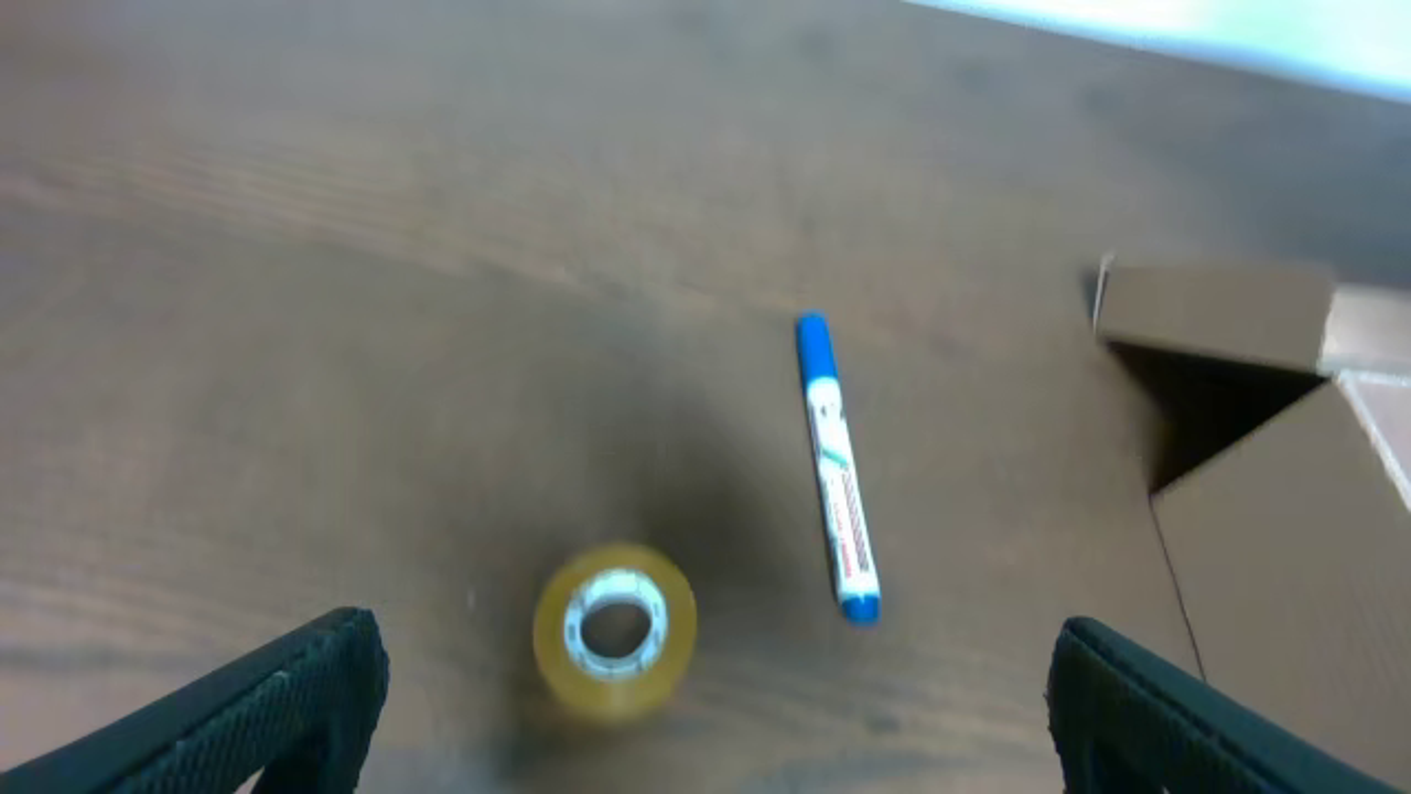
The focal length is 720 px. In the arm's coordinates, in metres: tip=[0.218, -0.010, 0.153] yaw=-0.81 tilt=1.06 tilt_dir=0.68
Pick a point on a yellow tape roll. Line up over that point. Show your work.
Yellow tape roll: pixel (609, 687)
Going straight down, the gripper lands at: (629, 785)
Gap right in the picture ≈ -0.009 m
Gap up in the picture ≈ 0.027 m
Picture right, in the arm's axes = (cos(yaw), sin(yaw)) = (cos(-0.81), sin(-0.81)) = (0.689, -0.724)
Picture up, in the arm's axes = (-sin(yaw), cos(yaw)) = (0.724, 0.689)
Move = gap right × picture right + gap up × picture up = -0.009 × (0.689, -0.724) + 0.027 × (0.724, 0.689) = (0.013, 0.025) m
Goal = tip + move = (0.218, -0.010) + (0.013, 0.025) = (0.231, 0.015) m
Distance to move = √(0.013² + 0.025²) = 0.028 m
Lined up before moving (within 0.02 m)? 0.028 ≥ 0.02, so no
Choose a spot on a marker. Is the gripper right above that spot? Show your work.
Marker: pixel (854, 570)
Going straight down, the gripper lands at: (629, 785)
Gap right in the picture ≈ 0.078 m
Gap up in the picture ≈ 0.072 m
Picture right, in the arm's axes = (cos(yaw), sin(yaw)) = (cos(-0.81), sin(-0.81)) = (0.689, -0.724)
Picture up, in the arm's axes = (-sin(yaw), cos(yaw)) = (0.724, 0.689)
Move = gap right × picture right + gap up × picture up = 0.078 × (0.689, -0.724) + 0.072 × (0.724, 0.689) = (0.106, -0.007) m
Goal = tip + move = (0.218, -0.010) + (0.106, -0.007) = (0.324, -0.017) m
Distance to move = √(0.106² + (-0.007)²) = 0.106 m
Lined up (within 0.02 m)? 0.106 ≥ 0.02, so no
